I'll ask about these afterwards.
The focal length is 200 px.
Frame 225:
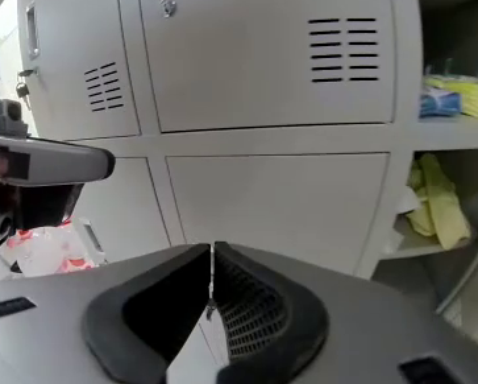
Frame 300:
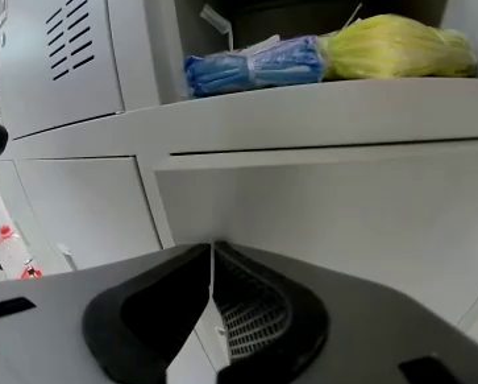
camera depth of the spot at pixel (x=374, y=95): 0.08 metres
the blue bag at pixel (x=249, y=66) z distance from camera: 0.11 metres
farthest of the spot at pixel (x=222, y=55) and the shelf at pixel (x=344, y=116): The spot at pixel (x=222, y=55)
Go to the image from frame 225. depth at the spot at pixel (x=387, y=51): 0.14 metres
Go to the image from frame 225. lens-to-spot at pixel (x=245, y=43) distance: 0.16 metres
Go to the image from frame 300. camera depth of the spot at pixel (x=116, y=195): 0.15 metres
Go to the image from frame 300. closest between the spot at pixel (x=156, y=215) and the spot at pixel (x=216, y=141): The spot at pixel (x=216, y=141)
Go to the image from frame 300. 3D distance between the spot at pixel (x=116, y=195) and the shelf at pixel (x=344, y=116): 0.17 metres
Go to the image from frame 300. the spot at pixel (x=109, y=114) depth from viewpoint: 0.12 metres
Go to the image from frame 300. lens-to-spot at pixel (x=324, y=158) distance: 0.09 metres
